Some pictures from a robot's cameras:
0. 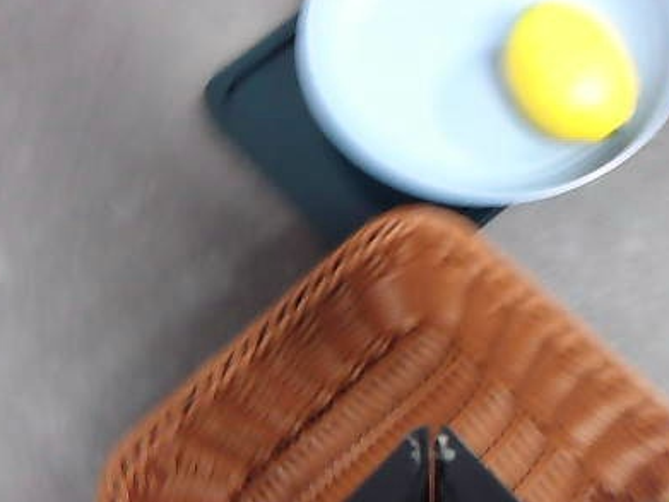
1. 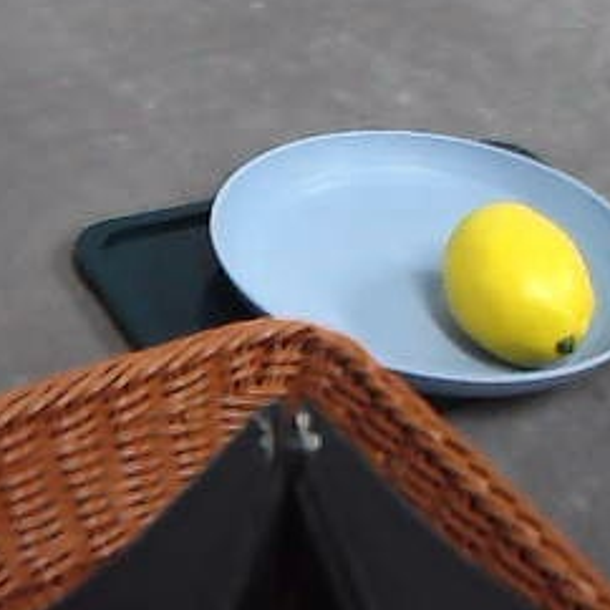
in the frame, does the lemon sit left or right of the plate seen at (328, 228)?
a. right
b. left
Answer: a. right
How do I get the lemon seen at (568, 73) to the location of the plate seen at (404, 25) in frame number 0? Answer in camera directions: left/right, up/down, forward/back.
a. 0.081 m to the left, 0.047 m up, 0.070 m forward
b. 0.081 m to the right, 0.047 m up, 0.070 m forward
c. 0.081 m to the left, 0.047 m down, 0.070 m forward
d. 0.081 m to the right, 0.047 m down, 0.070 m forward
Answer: a. 0.081 m to the left, 0.047 m up, 0.070 m forward
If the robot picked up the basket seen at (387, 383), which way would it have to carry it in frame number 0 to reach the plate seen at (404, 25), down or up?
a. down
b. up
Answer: b. up
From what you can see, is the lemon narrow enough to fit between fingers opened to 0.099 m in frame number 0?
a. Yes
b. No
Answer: a. Yes
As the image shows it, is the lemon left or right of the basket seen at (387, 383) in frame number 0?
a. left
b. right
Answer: b. right
